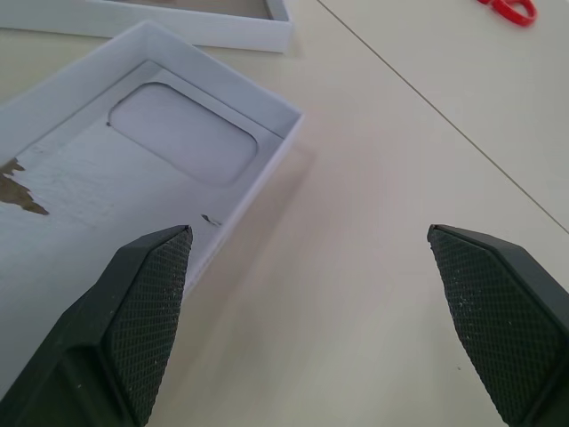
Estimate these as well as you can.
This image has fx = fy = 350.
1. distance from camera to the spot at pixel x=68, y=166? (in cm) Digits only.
16
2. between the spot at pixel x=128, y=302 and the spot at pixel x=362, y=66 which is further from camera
spot at pixel x=362, y=66
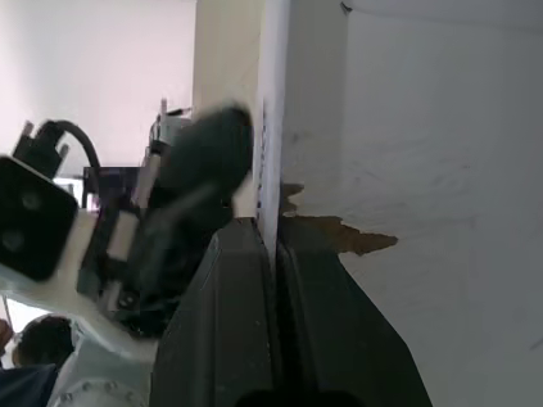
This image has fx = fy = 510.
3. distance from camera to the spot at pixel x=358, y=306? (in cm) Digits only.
7
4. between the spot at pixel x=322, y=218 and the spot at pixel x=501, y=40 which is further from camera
spot at pixel x=501, y=40
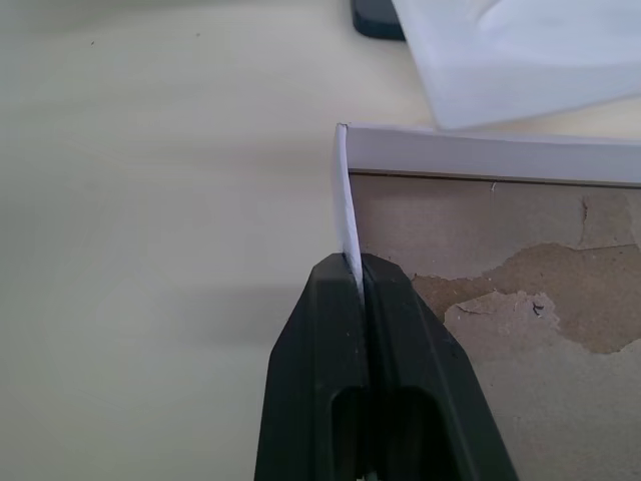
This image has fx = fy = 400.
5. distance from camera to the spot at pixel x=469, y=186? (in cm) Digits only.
12
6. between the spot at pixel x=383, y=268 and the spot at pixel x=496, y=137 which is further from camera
spot at pixel x=496, y=137
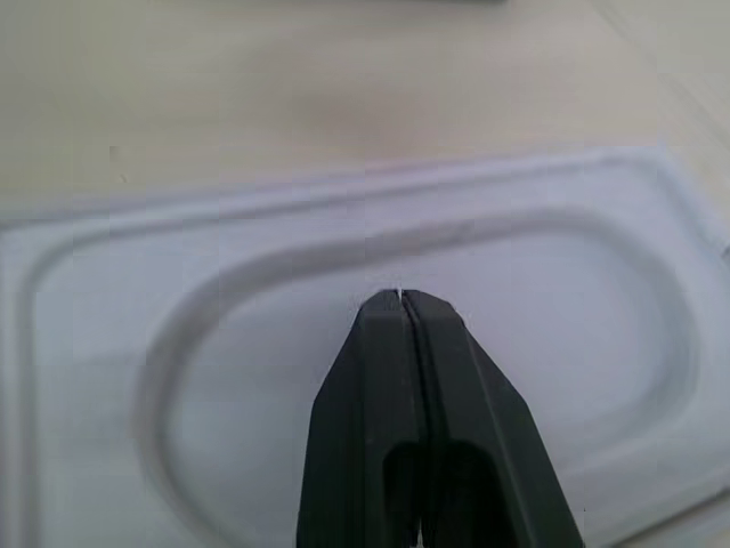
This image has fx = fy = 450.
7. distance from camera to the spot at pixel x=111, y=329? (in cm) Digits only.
9
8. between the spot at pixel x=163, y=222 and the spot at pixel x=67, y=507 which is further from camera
spot at pixel x=163, y=222
